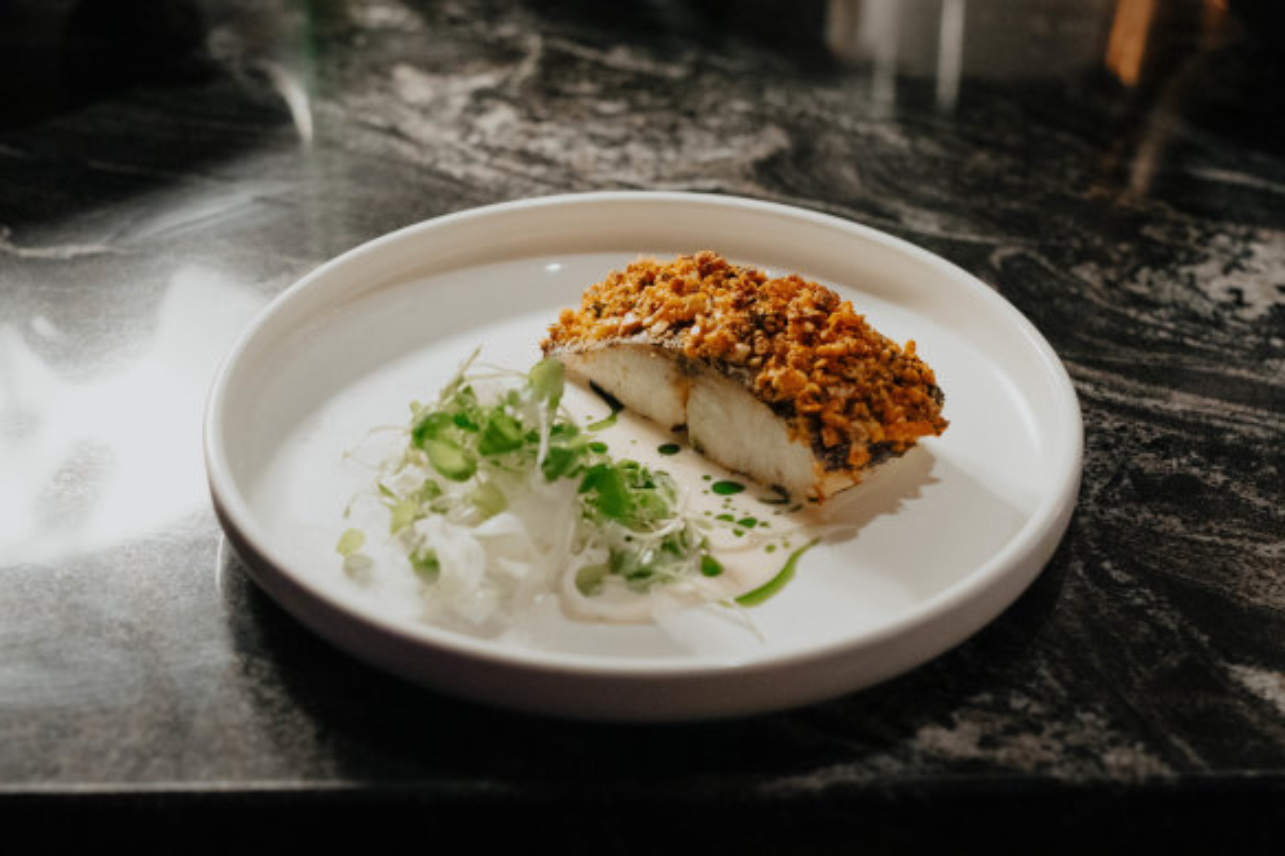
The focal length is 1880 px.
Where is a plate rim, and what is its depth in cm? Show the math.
Position in the image: (579, 665)
Edges: (210, 480), (1074, 487)
Apparent span = √((1074 − 210)² + (487 − 480)²) = 864 px
Actual span ≈ 24.0 cm
Depth = focal length × actual span / apparent span = 1880 × 24.0 / 864 = 52.2 cm
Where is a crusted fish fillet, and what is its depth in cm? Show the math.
Position in the image: (753, 370)
Edges: (568, 309), (938, 432)
Apparent span = √((938 − 568)² + (432 − 309)²) = 390 px
Actual span ≈ 12.3 cm
Depth = focal length × actual span / apparent span = 1880 × 12.3 / 390 = 59.3 cm
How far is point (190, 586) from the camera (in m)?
0.556
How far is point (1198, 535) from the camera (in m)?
0.583
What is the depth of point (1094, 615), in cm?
54.7
